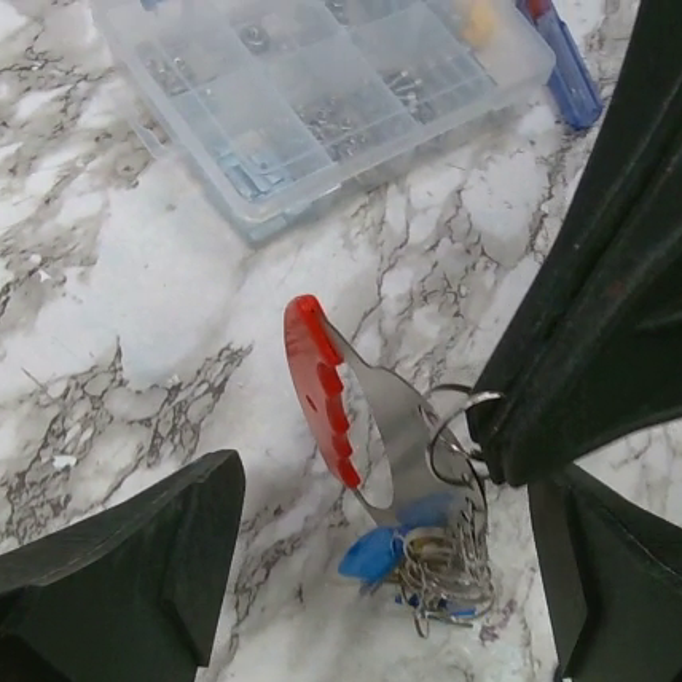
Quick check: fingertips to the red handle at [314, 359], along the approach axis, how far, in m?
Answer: 0.037 m
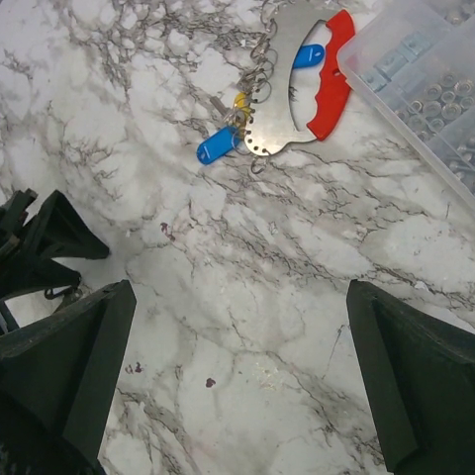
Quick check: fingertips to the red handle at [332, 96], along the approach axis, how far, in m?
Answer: 0.221 m
